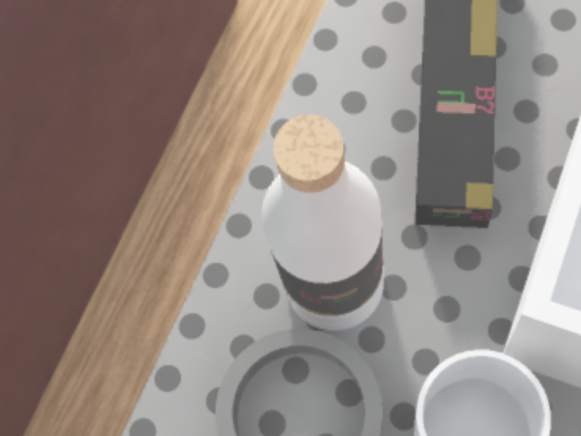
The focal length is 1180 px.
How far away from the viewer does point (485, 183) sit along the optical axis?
2.269 feet

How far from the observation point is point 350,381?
70.2cm

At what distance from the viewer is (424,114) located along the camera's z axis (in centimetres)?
70.8

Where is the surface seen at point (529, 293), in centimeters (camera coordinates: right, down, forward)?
(11.9, 3.7, 58.8)

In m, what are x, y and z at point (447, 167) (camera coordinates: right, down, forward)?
(0.093, -0.030, 0.697)

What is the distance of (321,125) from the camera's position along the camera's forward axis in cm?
50.5

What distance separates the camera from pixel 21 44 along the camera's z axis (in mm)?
1110

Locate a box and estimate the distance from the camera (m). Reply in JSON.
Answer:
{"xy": [458, 77], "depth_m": 0.713}

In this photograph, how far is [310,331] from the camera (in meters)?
0.69

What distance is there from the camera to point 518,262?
0.72 meters

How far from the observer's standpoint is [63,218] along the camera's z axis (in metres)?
1.37
